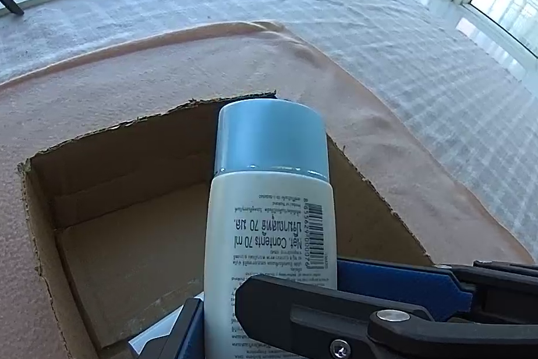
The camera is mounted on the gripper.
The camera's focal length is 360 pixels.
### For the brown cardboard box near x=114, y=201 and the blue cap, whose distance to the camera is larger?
The farther one is the brown cardboard box.

